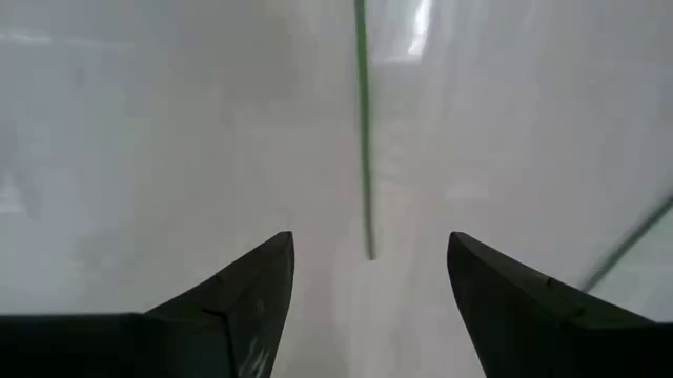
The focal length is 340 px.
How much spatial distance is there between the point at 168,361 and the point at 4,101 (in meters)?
0.234

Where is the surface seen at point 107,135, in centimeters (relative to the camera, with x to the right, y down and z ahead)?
(-13.8, -3.3, 20.0)

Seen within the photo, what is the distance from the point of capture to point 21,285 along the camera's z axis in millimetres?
244

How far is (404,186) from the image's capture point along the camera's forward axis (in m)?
0.219

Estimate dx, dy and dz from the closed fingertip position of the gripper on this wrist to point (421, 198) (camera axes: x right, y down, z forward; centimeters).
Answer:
(4.2, -1.4, 11.4)

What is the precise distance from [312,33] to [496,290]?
155 millimetres

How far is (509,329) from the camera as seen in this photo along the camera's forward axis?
0.073 meters

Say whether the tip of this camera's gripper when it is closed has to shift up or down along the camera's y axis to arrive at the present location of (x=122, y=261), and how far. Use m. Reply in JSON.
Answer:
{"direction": "down", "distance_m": 0.031}

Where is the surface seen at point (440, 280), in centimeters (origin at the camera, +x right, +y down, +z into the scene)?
(7.4, 6.6, 25.3)

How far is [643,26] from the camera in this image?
7.15 inches

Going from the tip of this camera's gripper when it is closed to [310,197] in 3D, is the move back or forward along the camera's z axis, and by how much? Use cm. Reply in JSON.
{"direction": "forward", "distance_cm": 11.1}

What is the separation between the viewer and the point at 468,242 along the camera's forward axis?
0.097 meters

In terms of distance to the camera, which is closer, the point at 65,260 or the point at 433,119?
the point at 433,119

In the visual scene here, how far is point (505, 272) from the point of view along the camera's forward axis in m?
0.077

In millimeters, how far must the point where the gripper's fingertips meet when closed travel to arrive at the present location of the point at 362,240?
128

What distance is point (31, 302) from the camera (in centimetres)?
25.2

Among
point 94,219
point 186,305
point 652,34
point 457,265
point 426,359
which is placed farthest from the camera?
point 426,359

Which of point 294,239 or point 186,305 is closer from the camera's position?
point 186,305

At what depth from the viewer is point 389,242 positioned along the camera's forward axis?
0.778 feet

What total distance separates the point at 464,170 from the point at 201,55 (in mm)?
167

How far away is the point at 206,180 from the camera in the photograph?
0.213 m

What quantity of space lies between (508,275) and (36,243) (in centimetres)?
28.9

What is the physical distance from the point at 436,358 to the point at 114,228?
269 millimetres

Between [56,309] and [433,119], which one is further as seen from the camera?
[56,309]

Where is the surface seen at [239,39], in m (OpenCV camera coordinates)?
(-0.054, -0.081, 0.179)

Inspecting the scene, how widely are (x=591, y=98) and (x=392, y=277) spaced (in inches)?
6.64

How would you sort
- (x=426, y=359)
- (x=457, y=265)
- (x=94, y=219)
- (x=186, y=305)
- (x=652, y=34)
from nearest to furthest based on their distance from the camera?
(x=186, y=305)
(x=457, y=265)
(x=652, y=34)
(x=94, y=219)
(x=426, y=359)
